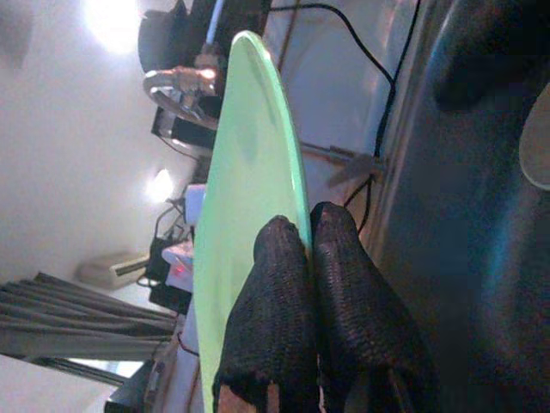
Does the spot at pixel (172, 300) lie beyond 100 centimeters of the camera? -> no
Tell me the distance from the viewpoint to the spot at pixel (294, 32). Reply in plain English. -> In camera coordinates, the spot at pixel (294, 32) has a depth of 22.3 inches.
